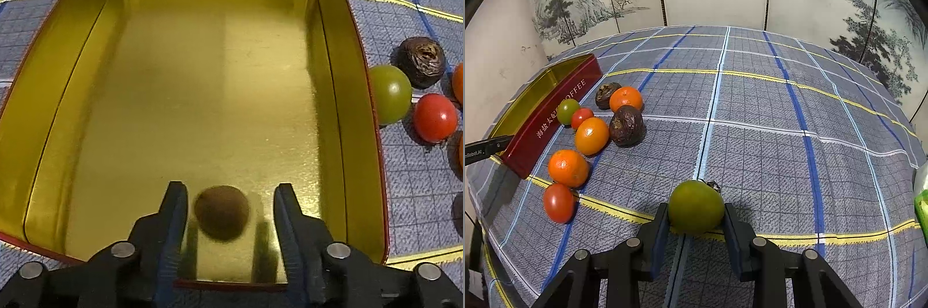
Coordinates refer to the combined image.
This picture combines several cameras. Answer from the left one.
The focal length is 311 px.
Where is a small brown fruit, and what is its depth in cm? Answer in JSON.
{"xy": [221, 213], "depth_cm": 15.1}
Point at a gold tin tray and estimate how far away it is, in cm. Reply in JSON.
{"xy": [59, 91], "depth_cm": 18.0}
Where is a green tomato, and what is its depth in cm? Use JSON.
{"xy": [390, 93], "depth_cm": 15.6}
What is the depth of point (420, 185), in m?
0.16
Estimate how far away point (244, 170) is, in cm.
16.3
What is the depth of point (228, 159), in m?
0.17
